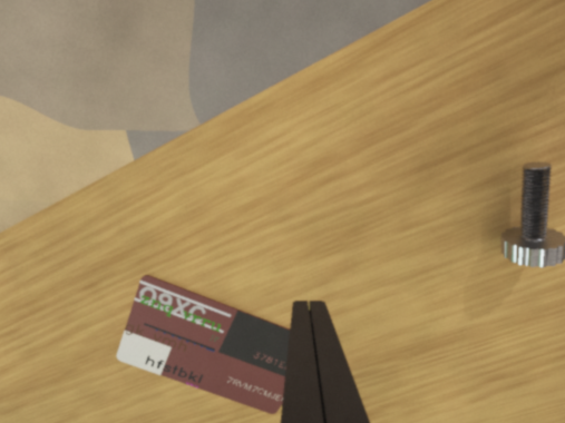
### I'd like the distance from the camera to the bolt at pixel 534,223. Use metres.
0.114 m.

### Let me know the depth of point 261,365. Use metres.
0.159 m.

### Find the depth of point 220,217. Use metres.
0.133 m.

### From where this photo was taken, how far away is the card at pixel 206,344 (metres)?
0.155 m.

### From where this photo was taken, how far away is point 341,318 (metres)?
0.148 m.

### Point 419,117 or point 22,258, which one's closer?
Point 419,117.

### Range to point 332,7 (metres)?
0.105 m.

